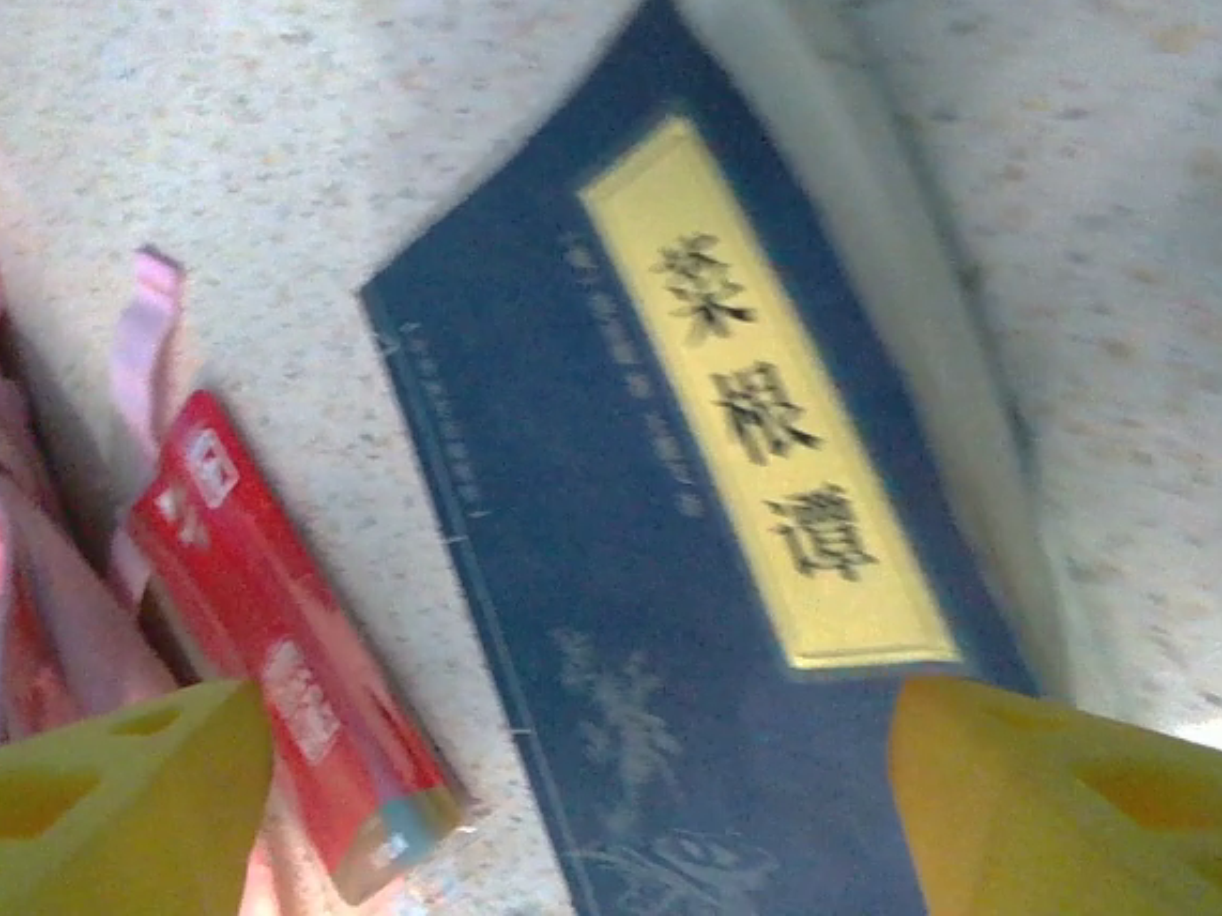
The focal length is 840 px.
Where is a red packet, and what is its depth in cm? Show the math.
Pixel: (251, 596)
Edges: (164, 443), (411, 866)
Size in pixels = √((411 - 164)² + (866 - 443)²) = 490 px
Physical size ≈ 16.2 cm
Distance from the camera = focal length · physical size / size in pixels = 840 · 16.2 / 490 = 27.8 cm
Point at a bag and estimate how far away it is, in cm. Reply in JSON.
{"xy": [9, 643], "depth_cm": 28.1}
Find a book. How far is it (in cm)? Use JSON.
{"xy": [698, 392], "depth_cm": 14.2}
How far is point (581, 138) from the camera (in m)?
0.14
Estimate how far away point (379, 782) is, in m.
0.24
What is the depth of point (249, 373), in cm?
26.4
